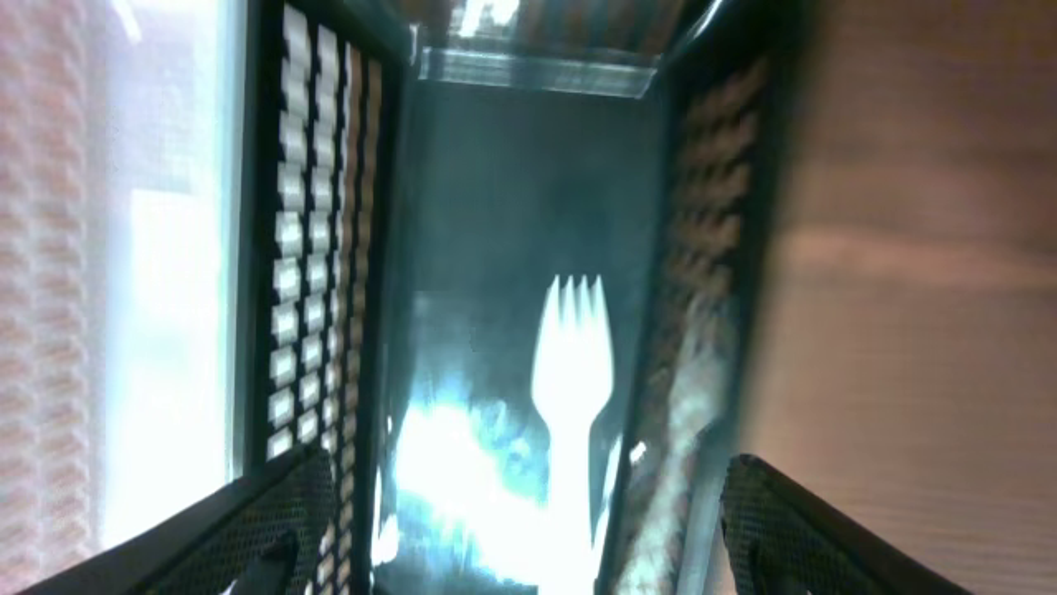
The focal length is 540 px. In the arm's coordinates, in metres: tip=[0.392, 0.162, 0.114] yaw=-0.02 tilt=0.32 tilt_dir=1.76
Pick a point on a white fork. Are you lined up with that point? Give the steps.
White fork: at (573, 352)
Where the gripper would land: (546, 348)
Error right in the picture ≈ 0.011 m
Error up in the picture ≈ -0.002 m
Picture right, in the arm's axes = (cos(yaw), sin(yaw)) = (cos(-0.02), sin(-0.02)) = (1.000, -0.020)
Picture up, in the arm's axes = (-sin(yaw), cos(yaw)) = (0.020, 1.000)
Move = error right × picture right + error up × picture up = 0.011 × (1.000, -0.020) + (-0.002) × (0.020, 1.000) = (0.011, -0.002) m
Goal = tip + move = (0.392, 0.162) + (0.011, -0.002) = (0.403, 0.160) m
Length of the move = √(0.011² + (-0.002)²) = 0.011 m
Lined up (within 0.02 m)? 0.011 < 0.02, so yes
